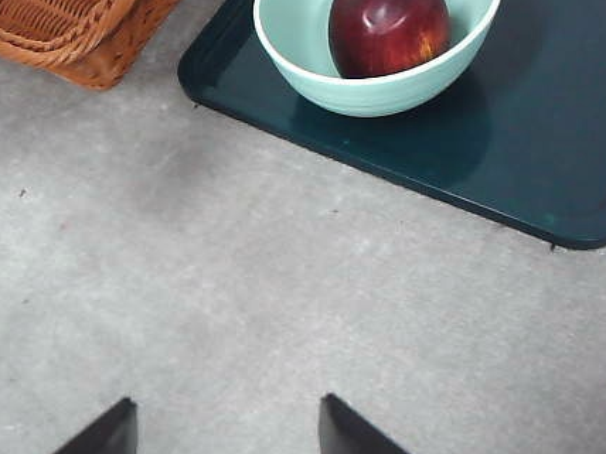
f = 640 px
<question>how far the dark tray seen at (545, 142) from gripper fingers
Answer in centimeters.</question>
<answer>26.5</answer>
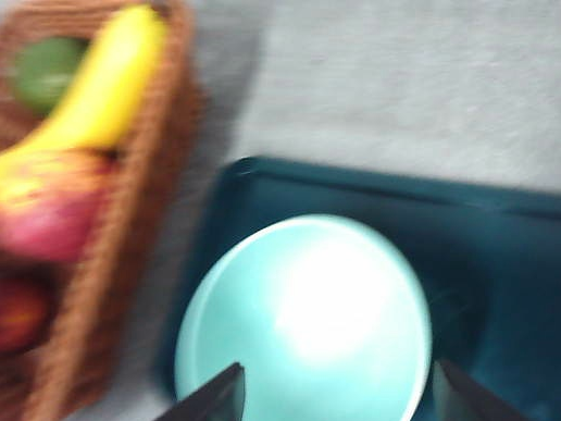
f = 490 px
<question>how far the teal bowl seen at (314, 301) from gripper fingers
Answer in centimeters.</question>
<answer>15.7</answer>
